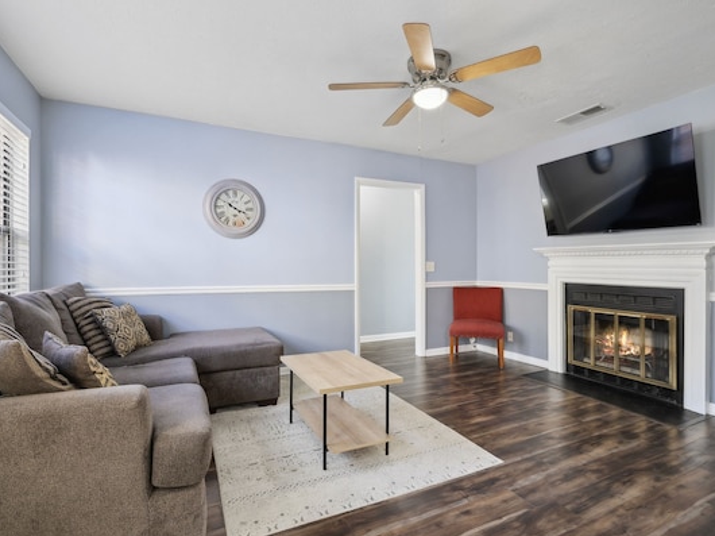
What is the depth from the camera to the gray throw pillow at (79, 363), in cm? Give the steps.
Opposite edges: (45, 331), (103, 387)
Real span across the view ≈ 33.1 cm
Span in pixels = √((103 − 45)² + (387 − 331)²) = 81 px
Focal length ≈ 380 px
Distance = focal length × real span ÷ span in pixels = 380 × 33.1 ÷ 81 = 155.3 cm
